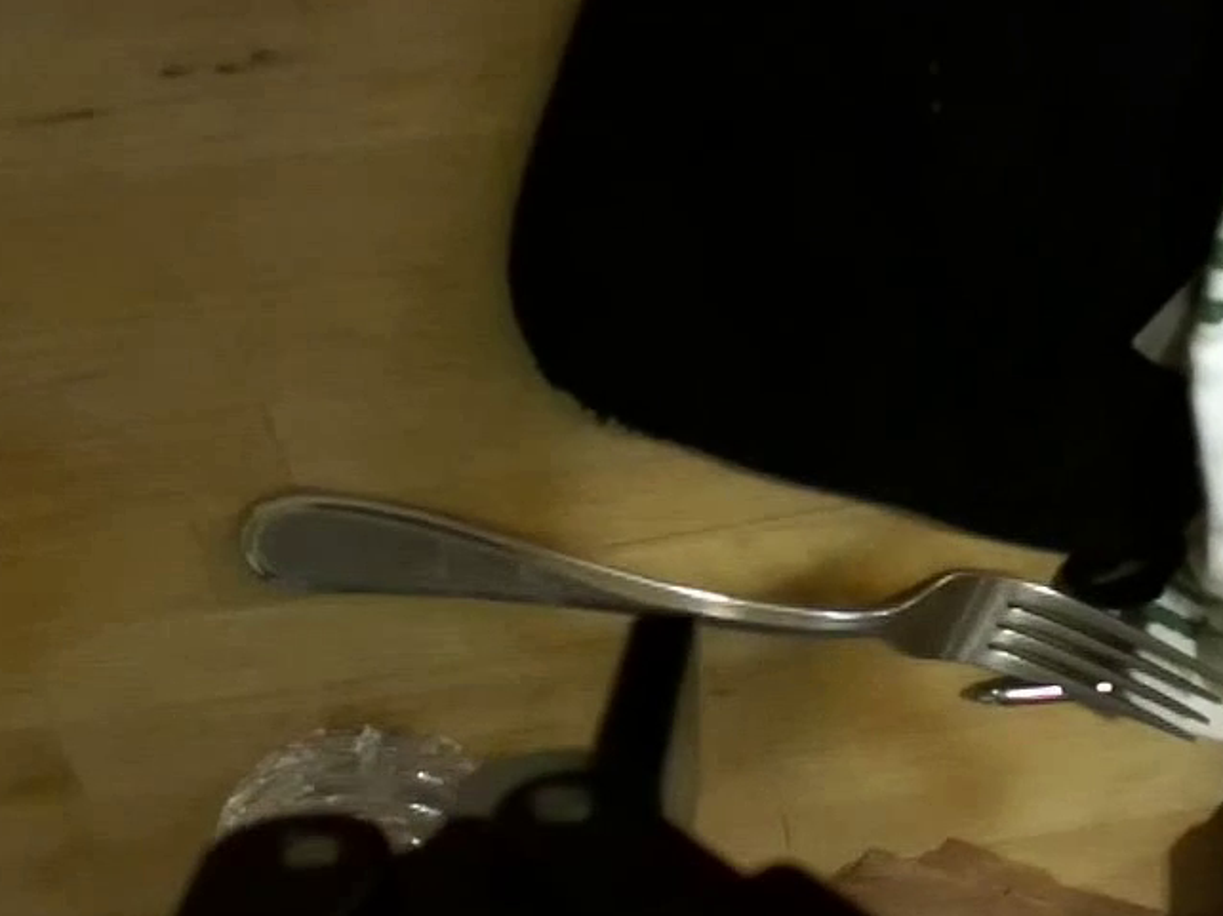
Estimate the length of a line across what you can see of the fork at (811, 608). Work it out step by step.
Real size ≈ 21.0 cm
Endpoints: (245, 515), (1200, 673)
Apparent size = √((1200 − 245)² + (673 − 515)²) = 968 px
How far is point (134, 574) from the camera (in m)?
0.268
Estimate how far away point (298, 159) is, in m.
0.225
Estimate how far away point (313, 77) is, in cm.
21.8
